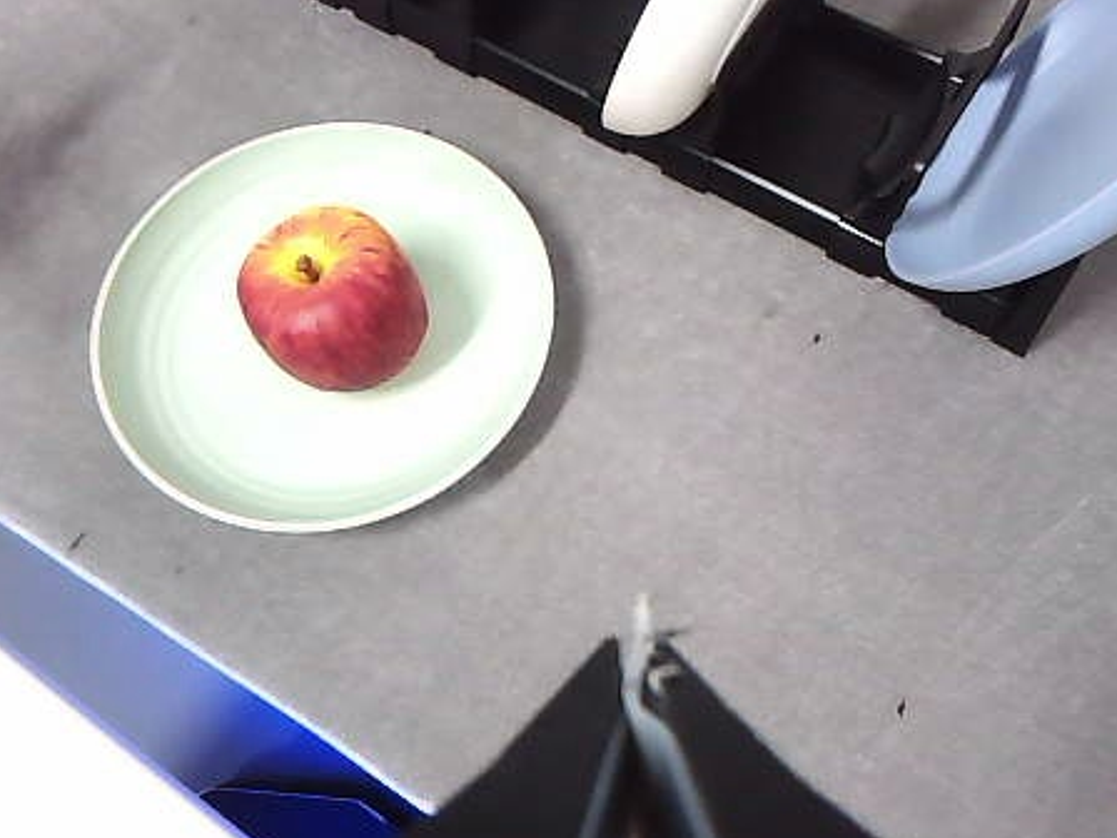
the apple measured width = 6.8 cm.
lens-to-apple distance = 44.0 cm.
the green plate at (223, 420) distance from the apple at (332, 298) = 9.0 cm.
